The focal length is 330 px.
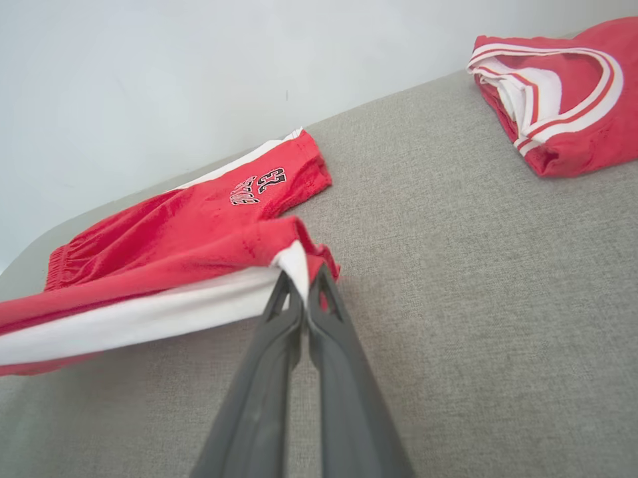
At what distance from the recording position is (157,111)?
0.611 metres

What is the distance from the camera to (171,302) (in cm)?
14.9

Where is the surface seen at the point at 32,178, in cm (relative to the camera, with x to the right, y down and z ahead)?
(-66.5, -14.0, 73.7)

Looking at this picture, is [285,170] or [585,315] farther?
[285,170]

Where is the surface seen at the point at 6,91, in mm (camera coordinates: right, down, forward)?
(-593, -282, 603)

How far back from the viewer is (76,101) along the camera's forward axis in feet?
2.000

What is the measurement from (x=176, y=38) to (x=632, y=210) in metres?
0.617

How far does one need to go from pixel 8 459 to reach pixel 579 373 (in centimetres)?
40.2

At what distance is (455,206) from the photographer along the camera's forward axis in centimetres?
22.6

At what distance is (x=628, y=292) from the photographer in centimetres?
15.4

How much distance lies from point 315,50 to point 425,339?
503mm

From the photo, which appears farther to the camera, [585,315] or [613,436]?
[585,315]

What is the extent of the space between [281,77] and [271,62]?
2.7 centimetres

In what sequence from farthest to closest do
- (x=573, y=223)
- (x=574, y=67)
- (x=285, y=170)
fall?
(x=285, y=170), (x=574, y=67), (x=573, y=223)

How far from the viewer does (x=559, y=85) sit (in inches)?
8.90

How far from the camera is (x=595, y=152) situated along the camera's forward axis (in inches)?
7.83

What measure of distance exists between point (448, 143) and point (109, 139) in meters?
0.664

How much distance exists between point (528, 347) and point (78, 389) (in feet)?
1.066

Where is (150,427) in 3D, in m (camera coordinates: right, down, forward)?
(-0.113, 0.127, 0.204)

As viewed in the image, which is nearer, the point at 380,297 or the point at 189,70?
the point at 380,297

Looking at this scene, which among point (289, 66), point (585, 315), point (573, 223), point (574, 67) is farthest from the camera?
point (289, 66)

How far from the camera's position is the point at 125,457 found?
0.197 metres

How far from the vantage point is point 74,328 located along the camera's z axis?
0.163 meters
